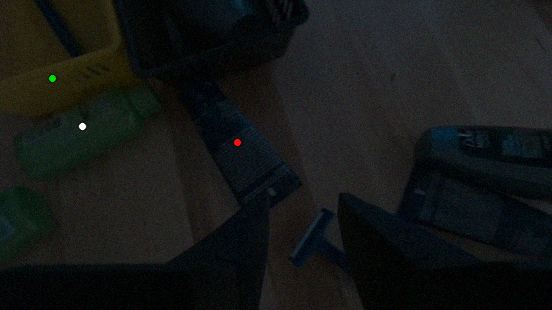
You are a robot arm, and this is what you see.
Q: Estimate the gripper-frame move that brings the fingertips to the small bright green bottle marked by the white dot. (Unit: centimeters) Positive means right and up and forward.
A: -14.5, 0.8, 8.6
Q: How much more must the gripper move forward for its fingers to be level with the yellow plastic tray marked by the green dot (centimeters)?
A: 8.3
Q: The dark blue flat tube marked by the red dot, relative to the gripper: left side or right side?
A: left
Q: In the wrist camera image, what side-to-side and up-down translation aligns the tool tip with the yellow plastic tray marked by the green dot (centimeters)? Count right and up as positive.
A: -15.5, 4.0
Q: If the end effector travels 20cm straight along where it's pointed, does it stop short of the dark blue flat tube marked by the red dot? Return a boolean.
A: false
